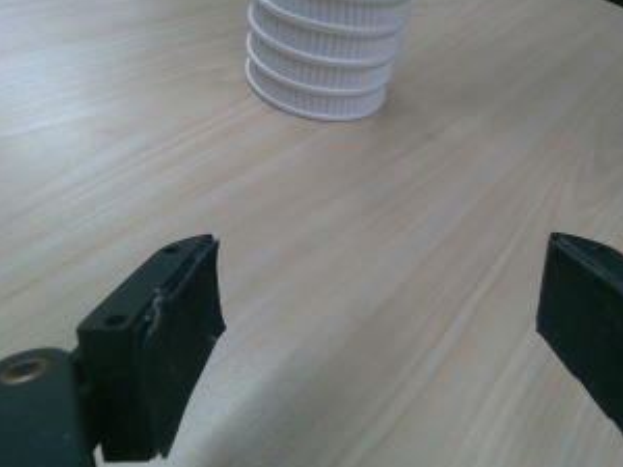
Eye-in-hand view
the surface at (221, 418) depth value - 0.128 m.
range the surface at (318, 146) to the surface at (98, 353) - 0.165 m.
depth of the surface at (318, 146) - 0.215 m.
